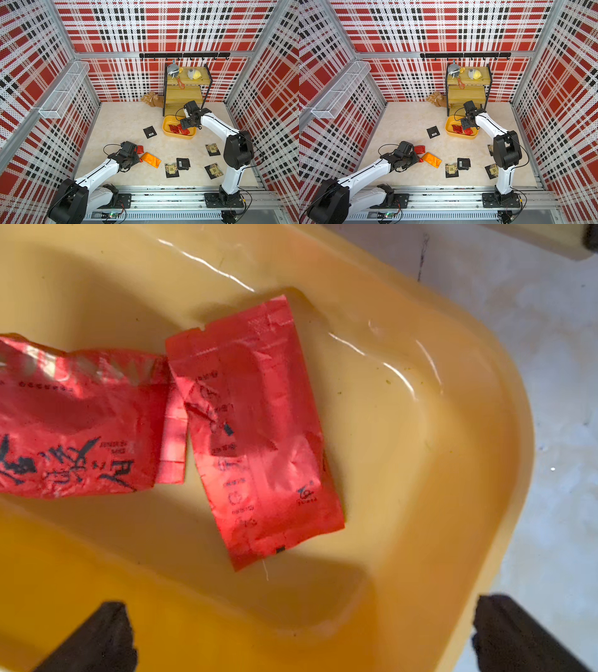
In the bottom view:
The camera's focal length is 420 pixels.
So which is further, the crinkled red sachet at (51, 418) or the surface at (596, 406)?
The more distant is the surface at (596, 406).
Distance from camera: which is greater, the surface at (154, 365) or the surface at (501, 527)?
The farther one is the surface at (154, 365).
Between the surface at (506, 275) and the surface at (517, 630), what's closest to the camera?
The surface at (517, 630) is closer to the camera.
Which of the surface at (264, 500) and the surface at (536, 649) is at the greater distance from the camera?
The surface at (264, 500).
